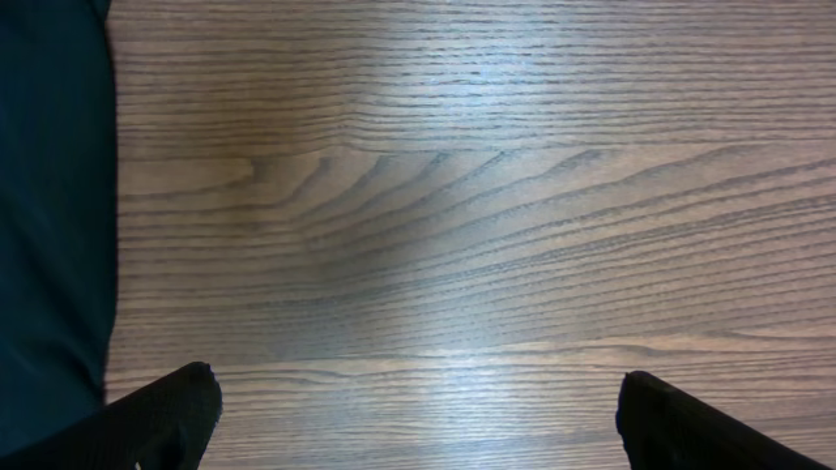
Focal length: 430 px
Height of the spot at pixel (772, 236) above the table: 0.0 cm
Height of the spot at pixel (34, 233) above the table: 1.6 cm
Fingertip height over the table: 14.8 cm
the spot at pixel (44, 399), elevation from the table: 1.7 cm
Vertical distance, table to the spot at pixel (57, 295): 1.6 cm
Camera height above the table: 22.9 cm
